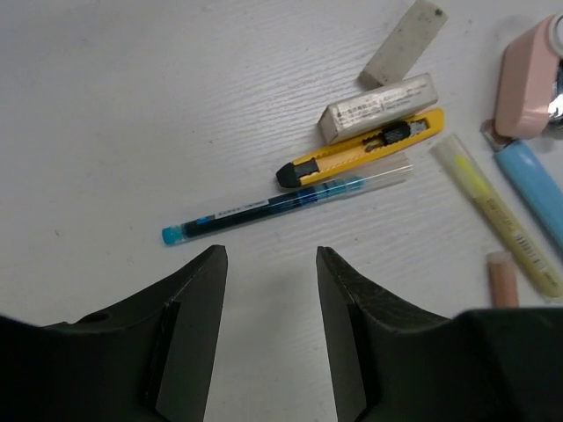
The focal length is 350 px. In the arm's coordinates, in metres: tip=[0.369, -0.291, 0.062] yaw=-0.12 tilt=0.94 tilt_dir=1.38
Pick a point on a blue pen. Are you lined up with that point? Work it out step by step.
Blue pen: pixel (264, 204)
Where the gripper would land if lowered vertically: (266, 248)
Gap right in the picture ≈ -0.002 m
Gap up in the picture ≈ 0.024 m
Picture right, in the arm's axes = (cos(yaw), sin(yaw)) = (cos(-0.12), sin(-0.12)) = (0.993, -0.120)
Picture up, in the arm's axes = (-sin(yaw), cos(yaw)) = (0.120, 0.993)
Move = gap right × picture right + gap up × picture up = -0.002 × (0.993, -0.120) + 0.024 × (0.120, 0.993) = (0.001, 0.024) m
New position = tip + move = (0.369, -0.291) + (0.001, 0.024) = (0.370, -0.267) m
Length of the move = √(0.001² + 0.024²) = 0.024 m
Lined up (within 0.02 m)? 0.024 ≥ 0.02, so no
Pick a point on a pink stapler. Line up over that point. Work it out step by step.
Pink stapler: pixel (528, 79)
Where the gripper would land if lowered vertically: (266, 248)
Gap right in the picture ≈ 0.137 m
Gap up in the picture ≈ 0.089 m
Picture right, in the arm's axes = (cos(yaw), sin(yaw)) = (cos(-0.12), sin(-0.12)) = (0.993, -0.120)
Picture up, in the arm's axes = (-sin(yaw), cos(yaw)) = (0.120, 0.993)
Move = gap right × picture right + gap up × picture up = 0.137 × (0.993, -0.120) + 0.089 × (0.120, 0.993) = (0.147, 0.072) m
New position = tip + move = (0.369, -0.291) + (0.147, 0.072) = (0.516, -0.219) m
Length of the move = √(0.147² + 0.072²) = 0.164 m
Lined up to begin with (within 0.02 m)? 0.164 ≥ 0.02, so no
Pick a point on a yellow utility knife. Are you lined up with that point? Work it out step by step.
Yellow utility knife: pixel (361, 147)
Where the gripper would land if lowered vertically: (266, 248)
Gap right in the picture ≈ 0.054 m
Gap up in the picture ≈ 0.057 m
Picture right, in the arm's axes = (cos(yaw), sin(yaw)) = (cos(-0.12), sin(-0.12)) = (0.993, -0.120)
Picture up, in the arm's axes = (-sin(yaw), cos(yaw)) = (0.120, 0.993)
Move = gap right × picture right + gap up × picture up = 0.054 × (0.993, -0.120) + 0.057 × (0.120, 0.993) = (0.060, 0.050) m
New position = tip + move = (0.369, -0.291) + (0.060, 0.050) = (0.429, -0.241) m
Length of the move = √(0.060² + 0.050²) = 0.078 m
Lined up (within 0.02 m)? 0.078 ≥ 0.02, so no
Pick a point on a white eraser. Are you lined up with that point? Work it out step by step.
White eraser: pixel (378, 107)
Where the gripper would land if lowered vertically: (266, 248)
Gap right in the picture ≈ 0.054 m
Gap up in the picture ≈ 0.070 m
Picture right, in the arm's axes = (cos(yaw), sin(yaw)) = (cos(-0.12), sin(-0.12)) = (0.993, -0.120)
Picture up, in the arm's axes = (-sin(yaw), cos(yaw)) = (0.120, 0.993)
Move = gap right × picture right + gap up × picture up = 0.054 × (0.993, -0.120) + 0.070 × (0.120, 0.993) = (0.062, 0.063) m
New position = tip + move = (0.369, -0.291) + (0.062, 0.063) = (0.431, -0.228) m
Length of the move = √(0.062² + 0.063²) = 0.088 m
Lined up (within 0.02 m)? 0.088 ≥ 0.02, so no
